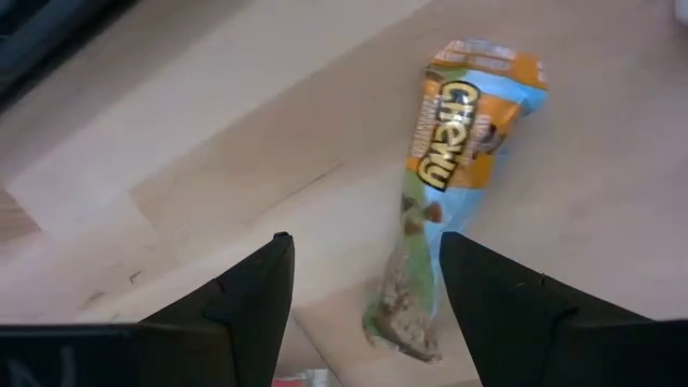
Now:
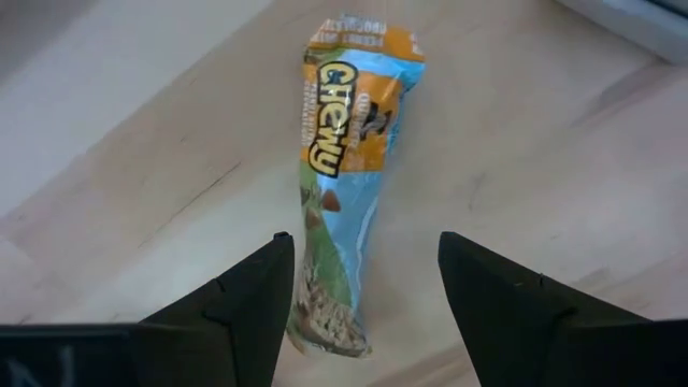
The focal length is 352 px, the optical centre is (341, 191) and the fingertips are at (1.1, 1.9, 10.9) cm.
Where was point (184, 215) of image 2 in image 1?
[286, 204]
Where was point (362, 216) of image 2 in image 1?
[457, 229]
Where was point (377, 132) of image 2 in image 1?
[488, 152]
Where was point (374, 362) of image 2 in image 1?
[440, 369]
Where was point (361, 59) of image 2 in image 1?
[485, 81]
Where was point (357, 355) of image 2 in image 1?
[428, 360]
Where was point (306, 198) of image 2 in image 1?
[409, 206]
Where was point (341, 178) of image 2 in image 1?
[448, 193]
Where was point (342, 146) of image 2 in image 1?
[455, 163]
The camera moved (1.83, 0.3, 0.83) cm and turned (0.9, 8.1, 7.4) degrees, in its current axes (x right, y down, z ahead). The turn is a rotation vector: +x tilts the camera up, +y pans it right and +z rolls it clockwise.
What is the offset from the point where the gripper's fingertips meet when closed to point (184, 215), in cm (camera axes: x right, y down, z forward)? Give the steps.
Match in image 1: (286, 204)
Lens distortion: small
Corrected for the turn = (286, 204) rotated by (-0.9, -8.1, -7.4) degrees = (236, 221)
Shift in x = 236 - 184 = 52 px
Pixels from centre = 236 - 341 = -105 px
Depth = (focal length * move right - pixels from centre * move ahead) / shift = (352 * 1.83 - (-105) * 0.83) / 52 = (644.16 - (-87.15)) / 52 = 731.31 / 52 = 14.1 cm
Right of the camera = (x - centre x) * depth / focal length = (184 - 341) * 14.1 / 352 = -6.3 cm
Down from the camera = (y - centre y) * depth / focal length = (215 - 191) * 14.1 / 352 = 1.0 cm
Offset = (right, down, depth) - fingertips = (-6.3, 1.0, 14.1) - (1.1, 1.9, 10.9) = (-7.4, -0.9, 3.2) cm
Between the fingers? no
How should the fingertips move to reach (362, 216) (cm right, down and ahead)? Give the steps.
Match in image 1: (457, 229)
Lens distortion: small
Corrected for the turn = (457, 229) rotated by (-0.9, -8.1, -7.4) degrees = (408, 222)
Shift in x = 408 - 362 = 46 px
Pixels from centre = 408 - 341 = 67 px
Depth = (focal length * move right - pixels from centre * move ahead) / shift = (352 * 1.83 - 67 * 0.83) / 46 = (644.16 - 55.61) / 46 = 588.55 / 46 = 12.8 cm
Right of the camera = (x - centre x) * depth / focal length = (362 - 341) * 12.8 / 352 = 0.8 cm
Down from the camera = (y - centre y) * depth / focal length = (216 - 191) * 12.8 / 352 = 0.9 cm
Offset = (right, down, depth) - fingertips = (0.8, 0.9, 12.8) - (1.1, 1.9, 10.9) = (-0.3, -1.0, 1.9) cm
Between the fingers? no
